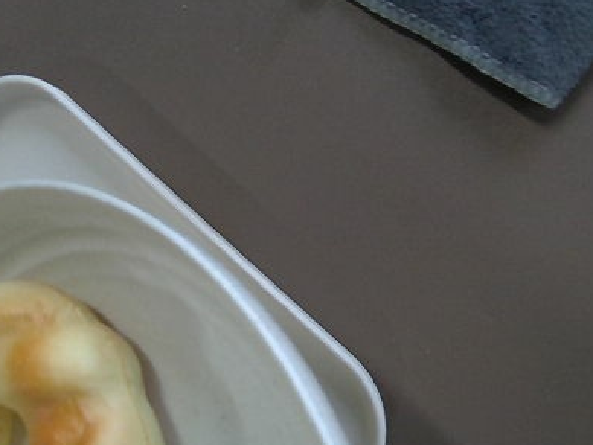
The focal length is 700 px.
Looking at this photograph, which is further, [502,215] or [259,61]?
[259,61]

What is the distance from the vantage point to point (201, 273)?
172 millimetres

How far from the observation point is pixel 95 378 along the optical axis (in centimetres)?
18.9

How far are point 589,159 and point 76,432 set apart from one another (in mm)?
184

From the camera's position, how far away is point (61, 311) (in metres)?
0.197

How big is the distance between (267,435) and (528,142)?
0.459 feet

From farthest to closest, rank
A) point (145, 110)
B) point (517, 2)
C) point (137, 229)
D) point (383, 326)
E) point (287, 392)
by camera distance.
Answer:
point (145, 110) → point (383, 326) → point (517, 2) → point (137, 229) → point (287, 392)

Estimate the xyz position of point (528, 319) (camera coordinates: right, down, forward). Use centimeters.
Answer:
(8.3, 3.5, 25.0)

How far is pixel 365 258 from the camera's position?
26.8 cm

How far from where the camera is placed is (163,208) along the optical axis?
11.47 inches

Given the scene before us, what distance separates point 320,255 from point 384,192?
0.115 ft

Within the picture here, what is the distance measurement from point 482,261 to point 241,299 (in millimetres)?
119

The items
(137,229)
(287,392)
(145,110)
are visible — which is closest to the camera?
(287,392)

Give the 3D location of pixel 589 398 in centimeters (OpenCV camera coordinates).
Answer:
(10.4, 6.3, 24.5)

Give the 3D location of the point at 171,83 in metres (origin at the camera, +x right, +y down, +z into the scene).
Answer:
(-0.051, -0.056, 0.290)

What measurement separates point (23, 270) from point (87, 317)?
0.027 meters

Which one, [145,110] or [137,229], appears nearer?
[137,229]

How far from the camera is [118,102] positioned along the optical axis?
29.8 cm

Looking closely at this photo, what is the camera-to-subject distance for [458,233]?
25.6 centimetres

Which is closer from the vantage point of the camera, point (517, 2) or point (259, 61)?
point (517, 2)

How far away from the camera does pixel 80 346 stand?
0.191 metres

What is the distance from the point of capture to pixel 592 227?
0.790ft

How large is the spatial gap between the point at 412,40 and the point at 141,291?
0.447 feet
